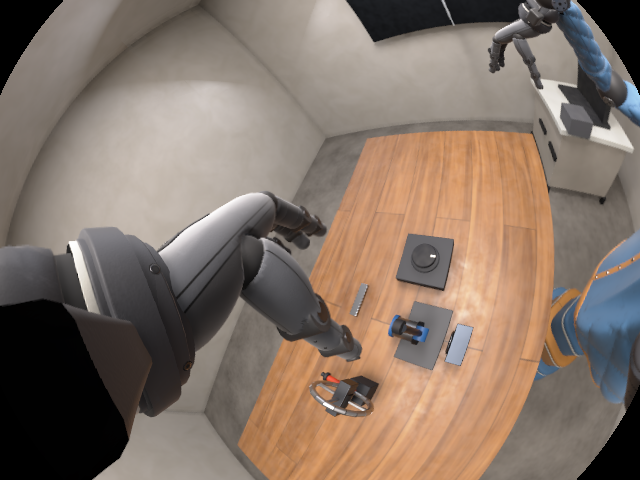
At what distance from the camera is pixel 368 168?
108.9cm

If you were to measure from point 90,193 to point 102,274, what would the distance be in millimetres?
2180

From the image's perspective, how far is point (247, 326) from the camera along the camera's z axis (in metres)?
2.189

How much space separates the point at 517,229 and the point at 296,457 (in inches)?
49.61

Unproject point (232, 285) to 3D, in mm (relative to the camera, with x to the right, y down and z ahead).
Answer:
(-31, 16, 69)

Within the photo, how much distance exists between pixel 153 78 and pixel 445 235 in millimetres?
2642

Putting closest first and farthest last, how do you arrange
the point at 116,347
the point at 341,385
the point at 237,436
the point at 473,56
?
the point at 116,347
the point at 341,385
the point at 473,56
the point at 237,436

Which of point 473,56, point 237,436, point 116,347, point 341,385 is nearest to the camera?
point 116,347

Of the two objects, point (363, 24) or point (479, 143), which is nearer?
point (479, 143)

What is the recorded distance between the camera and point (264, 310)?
8.9 cm

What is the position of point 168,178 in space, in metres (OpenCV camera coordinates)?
(-1.420, -0.576, 1.573)

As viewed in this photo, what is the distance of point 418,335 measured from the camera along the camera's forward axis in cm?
43.3

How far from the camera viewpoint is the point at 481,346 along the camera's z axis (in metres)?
0.461

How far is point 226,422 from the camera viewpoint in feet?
5.502

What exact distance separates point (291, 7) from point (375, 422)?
3051 millimetres

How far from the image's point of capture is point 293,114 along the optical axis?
2543 millimetres

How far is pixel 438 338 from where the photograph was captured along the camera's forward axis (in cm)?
53.6

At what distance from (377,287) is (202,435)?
2803 millimetres

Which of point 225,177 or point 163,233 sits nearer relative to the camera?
point 163,233

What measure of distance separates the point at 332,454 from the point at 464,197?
1142 millimetres

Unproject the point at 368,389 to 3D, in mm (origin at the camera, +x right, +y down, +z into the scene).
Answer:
(149, 459, 526)

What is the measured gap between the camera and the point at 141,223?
4.707 feet

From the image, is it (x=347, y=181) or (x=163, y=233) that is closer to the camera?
(x=163, y=233)
